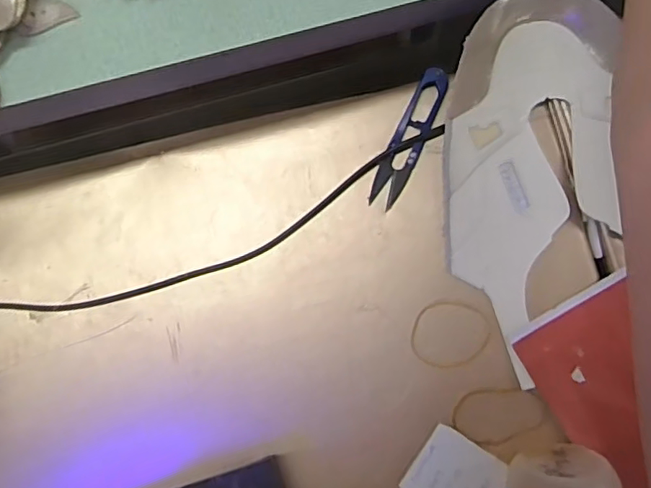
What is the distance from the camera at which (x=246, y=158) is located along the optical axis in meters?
0.392

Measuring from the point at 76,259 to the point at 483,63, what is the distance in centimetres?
30.6

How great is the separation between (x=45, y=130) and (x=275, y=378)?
0.899 meters

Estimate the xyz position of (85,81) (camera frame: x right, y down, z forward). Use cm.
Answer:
(-15.4, -10.5, 37.2)

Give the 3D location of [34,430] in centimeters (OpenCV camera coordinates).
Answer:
(-19.1, 12.3, 38.3)

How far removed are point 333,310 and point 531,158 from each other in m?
0.171

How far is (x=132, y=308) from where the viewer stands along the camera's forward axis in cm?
38.9

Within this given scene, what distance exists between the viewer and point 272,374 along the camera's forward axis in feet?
1.236

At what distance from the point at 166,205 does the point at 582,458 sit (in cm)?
31.4

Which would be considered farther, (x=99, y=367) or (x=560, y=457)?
(x=99, y=367)

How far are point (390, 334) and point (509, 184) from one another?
13.1cm

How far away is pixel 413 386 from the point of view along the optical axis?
14.55 inches

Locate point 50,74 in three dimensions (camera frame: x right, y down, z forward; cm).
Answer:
(-17.6, -10.9, 37.4)

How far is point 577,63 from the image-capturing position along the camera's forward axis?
0.366m

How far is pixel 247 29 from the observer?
1.206 feet

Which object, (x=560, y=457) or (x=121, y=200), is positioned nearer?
(x=560, y=457)

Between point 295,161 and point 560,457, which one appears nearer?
point 560,457

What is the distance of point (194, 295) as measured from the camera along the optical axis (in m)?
0.388

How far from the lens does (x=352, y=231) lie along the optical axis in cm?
38.1

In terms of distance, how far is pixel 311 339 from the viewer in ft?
1.235

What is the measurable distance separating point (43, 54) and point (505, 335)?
355 millimetres
